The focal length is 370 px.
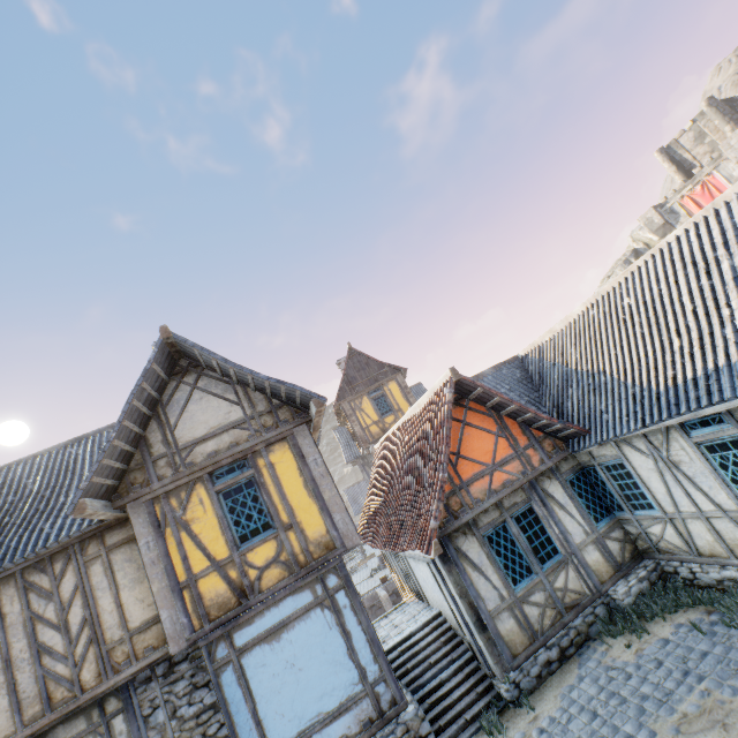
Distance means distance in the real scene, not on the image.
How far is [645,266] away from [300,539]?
9.71 meters

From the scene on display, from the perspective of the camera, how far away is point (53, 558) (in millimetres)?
7855

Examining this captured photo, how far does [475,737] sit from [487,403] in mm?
6556

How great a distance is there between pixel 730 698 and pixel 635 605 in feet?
8.69

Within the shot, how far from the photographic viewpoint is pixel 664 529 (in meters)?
8.16

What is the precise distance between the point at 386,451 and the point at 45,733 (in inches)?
409

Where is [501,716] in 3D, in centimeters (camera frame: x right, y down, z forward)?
(256, 675, 716)

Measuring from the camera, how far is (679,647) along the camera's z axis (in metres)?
6.53

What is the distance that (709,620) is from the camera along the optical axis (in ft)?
22.1

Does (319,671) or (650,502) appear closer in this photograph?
(319,671)

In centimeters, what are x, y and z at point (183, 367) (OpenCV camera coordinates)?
(-450, -4, 897)

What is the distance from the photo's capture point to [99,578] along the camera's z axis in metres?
7.87

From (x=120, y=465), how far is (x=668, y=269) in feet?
39.4

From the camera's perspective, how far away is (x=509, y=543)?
8539 mm

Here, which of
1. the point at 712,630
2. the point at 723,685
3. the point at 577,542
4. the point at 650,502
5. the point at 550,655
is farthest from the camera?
the point at 577,542

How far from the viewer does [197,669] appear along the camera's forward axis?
802cm

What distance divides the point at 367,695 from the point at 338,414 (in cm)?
1671

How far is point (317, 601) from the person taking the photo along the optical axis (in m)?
7.56

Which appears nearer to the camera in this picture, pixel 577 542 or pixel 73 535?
pixel 73 535

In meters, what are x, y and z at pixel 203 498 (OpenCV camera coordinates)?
(-3.59, 2.82, 8.02)

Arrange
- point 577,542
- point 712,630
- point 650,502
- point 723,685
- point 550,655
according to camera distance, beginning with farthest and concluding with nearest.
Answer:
point 577,542
point 650,502
point 550,655
point 712,630
point 723,685

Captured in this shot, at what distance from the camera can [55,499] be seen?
8828 millimetres

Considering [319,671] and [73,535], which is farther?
[73,535]
